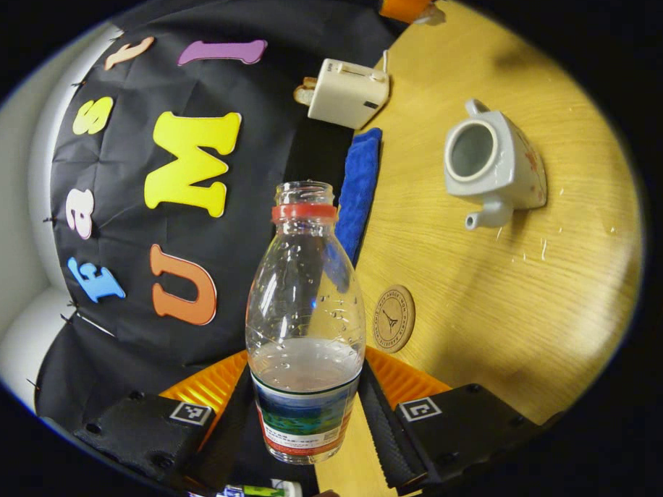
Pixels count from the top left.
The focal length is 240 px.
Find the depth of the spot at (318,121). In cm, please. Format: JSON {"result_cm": 49.6}
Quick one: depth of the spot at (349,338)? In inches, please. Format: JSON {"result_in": 3.5}
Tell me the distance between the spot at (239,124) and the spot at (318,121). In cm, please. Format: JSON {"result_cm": 19.8}
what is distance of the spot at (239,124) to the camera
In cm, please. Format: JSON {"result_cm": 46.3}
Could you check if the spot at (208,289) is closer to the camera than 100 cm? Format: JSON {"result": true}
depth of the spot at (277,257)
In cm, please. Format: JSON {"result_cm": 9.0}
